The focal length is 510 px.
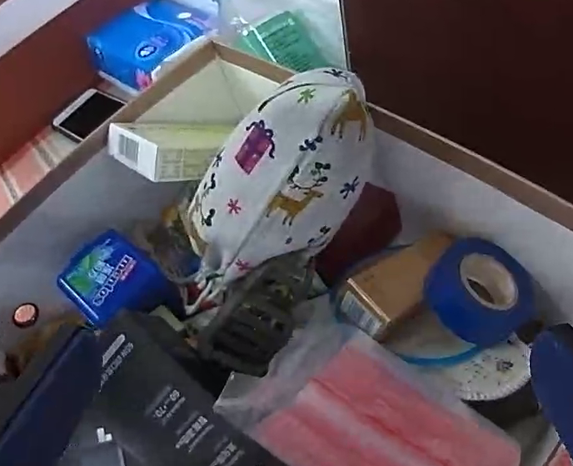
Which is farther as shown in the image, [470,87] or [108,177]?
[108,177]

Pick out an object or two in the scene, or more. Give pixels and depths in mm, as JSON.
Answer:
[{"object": "tape roll", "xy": [478, 288], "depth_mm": 250}]

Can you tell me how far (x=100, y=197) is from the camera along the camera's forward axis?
331mm

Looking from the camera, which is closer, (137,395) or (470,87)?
(137,395)

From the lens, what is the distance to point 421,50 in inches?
11.54

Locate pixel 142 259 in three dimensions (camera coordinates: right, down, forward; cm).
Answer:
(-8.6, 1.7, 30.0)

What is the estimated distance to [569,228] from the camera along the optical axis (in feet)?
0.69

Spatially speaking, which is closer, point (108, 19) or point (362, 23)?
point (362, 23)

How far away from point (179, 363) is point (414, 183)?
161 millimetres

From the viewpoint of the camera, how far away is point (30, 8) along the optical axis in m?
0.54

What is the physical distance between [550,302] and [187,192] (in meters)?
0.24

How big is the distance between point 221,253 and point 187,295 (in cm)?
8.4

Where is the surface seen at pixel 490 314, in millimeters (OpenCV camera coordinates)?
(98, 41, 235)

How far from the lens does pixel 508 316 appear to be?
0.24 m

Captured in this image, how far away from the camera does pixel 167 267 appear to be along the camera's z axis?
35.3 centimetres

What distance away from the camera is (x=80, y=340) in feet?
0.33

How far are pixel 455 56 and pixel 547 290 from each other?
14.3 centimetres

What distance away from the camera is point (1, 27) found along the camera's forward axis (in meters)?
0.53
